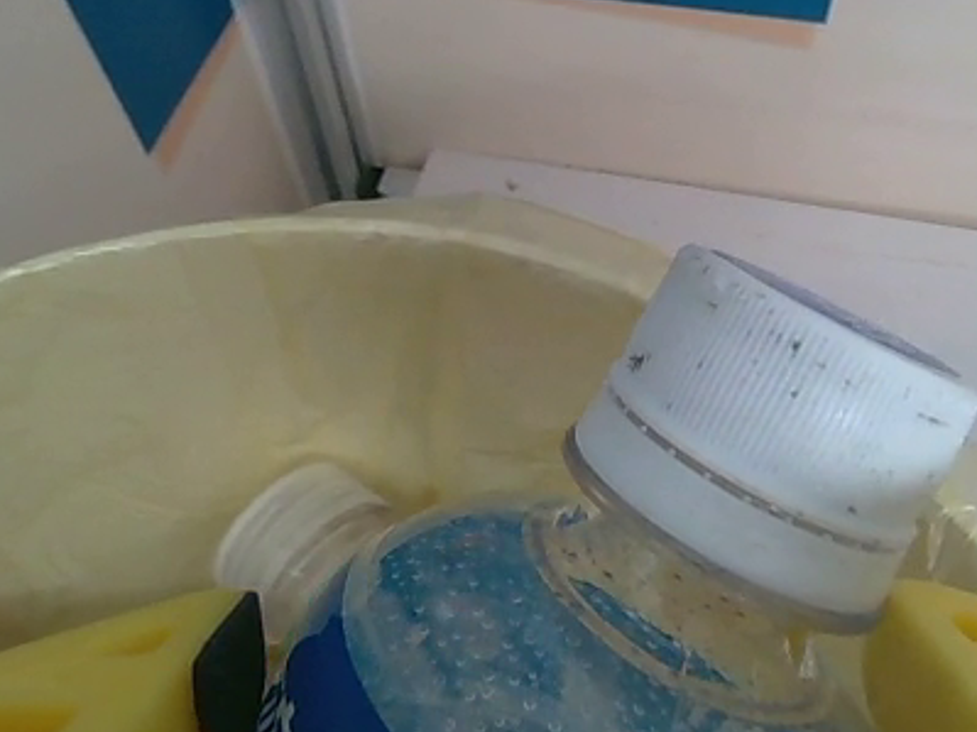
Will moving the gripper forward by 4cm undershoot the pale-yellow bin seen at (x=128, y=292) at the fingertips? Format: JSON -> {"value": true}
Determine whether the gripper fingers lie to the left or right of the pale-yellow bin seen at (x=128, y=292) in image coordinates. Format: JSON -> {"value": "right"}
